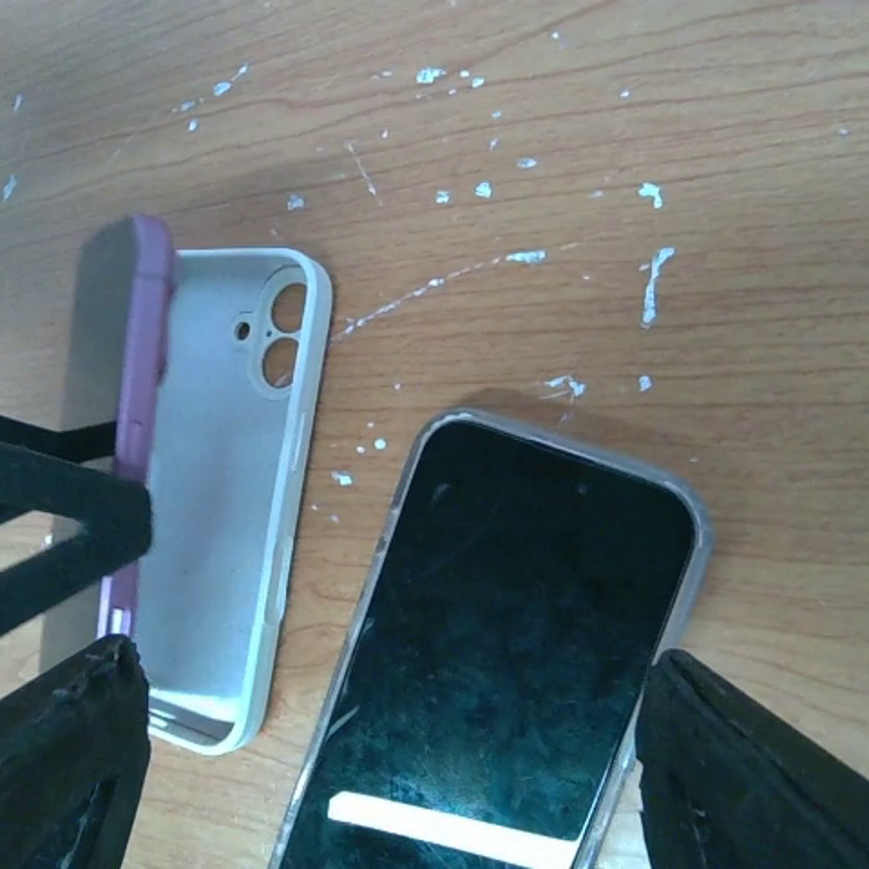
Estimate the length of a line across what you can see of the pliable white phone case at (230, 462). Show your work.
Actual span ≈ 15.2 cm
Opposite edges: (194, 750), (257, 251)
Span in the image = √((257 - 194)² + (750 - 251)²) = 503 px
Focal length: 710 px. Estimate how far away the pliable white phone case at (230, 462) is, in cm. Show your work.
Depth = focal length · actual span / span in the image = 710 · 15.2 / 503 = 21.5 cm
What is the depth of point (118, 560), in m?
0.149
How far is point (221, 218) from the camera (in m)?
0.242
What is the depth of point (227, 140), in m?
0.246
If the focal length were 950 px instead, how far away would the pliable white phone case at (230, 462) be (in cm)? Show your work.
Depth = focal length · actual span / span in the image = 950 · 15.2 / 503 = 28.7 cm
